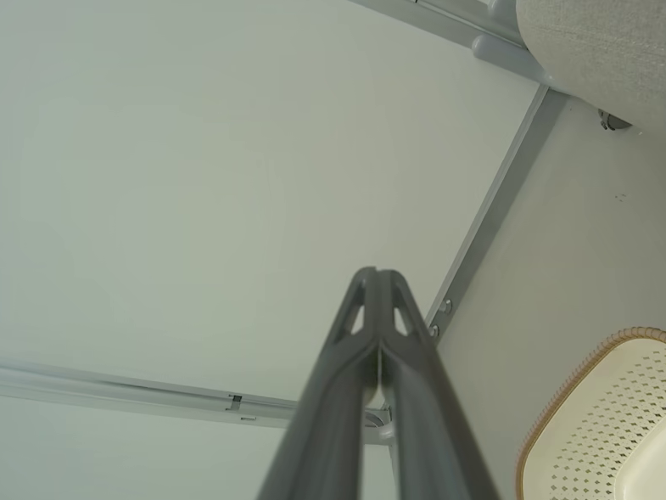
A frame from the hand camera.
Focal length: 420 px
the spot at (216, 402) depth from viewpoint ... 42 in
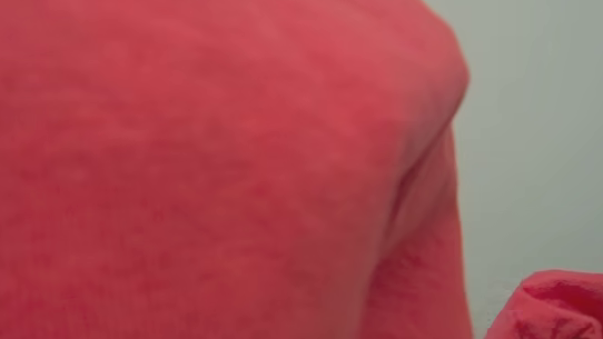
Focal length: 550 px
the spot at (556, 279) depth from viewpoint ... 15 in
